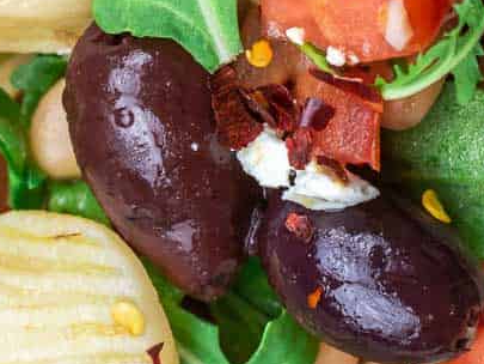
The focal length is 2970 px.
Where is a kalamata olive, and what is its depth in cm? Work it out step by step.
Position in the image: (158, 156)
Opposite edges: (93, 24), (222, 289)
Apparent span = √((222 − 93)² + (289 − 24)²) = 295 px
Actual span ≈ 2.6 cm
Depth = focal length × actual span ÷ apparent span = 2970 × 2.6 ÷ 295 = 26.2 cm
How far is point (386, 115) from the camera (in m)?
0.26
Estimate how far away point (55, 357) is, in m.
0.27
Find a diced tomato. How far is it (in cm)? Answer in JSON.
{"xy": [360, 0], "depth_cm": 25.9}
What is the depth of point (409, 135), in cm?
26.5
